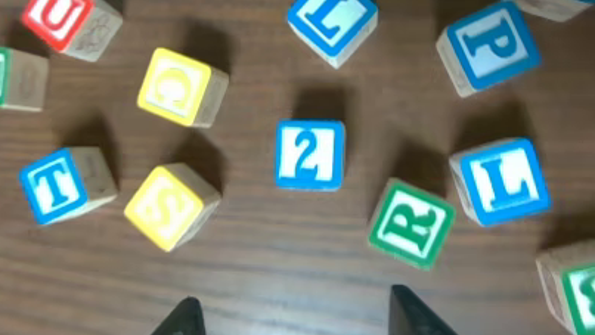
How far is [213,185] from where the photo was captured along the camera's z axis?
252 mm

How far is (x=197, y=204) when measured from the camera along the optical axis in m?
0.222

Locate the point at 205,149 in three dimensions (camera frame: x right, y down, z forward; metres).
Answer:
(-0.048, -0.009, 0.252)

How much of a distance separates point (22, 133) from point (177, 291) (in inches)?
4.98

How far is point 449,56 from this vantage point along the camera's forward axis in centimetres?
21.3

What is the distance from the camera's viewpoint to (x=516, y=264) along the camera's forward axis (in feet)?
0.761

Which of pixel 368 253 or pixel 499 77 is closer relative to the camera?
pixel 499 77

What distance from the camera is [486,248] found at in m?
0.234

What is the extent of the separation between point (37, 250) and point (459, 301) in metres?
0.230

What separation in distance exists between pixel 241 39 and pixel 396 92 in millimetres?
84

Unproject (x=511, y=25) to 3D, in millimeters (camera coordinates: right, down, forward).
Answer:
(88, -58, 198)

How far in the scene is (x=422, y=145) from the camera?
23.5cm

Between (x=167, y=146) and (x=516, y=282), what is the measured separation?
0.187 m

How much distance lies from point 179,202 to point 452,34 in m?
0.142

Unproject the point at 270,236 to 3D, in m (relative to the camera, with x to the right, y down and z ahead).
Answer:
(-0.014, 0.036, 0.249)

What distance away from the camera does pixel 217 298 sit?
25.5 cm

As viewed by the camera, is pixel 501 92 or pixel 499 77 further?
pixel 501 92

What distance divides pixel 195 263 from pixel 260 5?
14.0cm

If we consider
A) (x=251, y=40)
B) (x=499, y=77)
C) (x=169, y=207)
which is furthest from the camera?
(x=251, y=40)

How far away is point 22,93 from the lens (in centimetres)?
24.7

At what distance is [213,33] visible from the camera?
24.8 cm

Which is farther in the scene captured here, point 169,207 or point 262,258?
point 262,258

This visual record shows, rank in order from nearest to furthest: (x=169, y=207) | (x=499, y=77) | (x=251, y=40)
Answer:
(x=499, y=77)
(x=169, y=207)
(x=251, y=40)
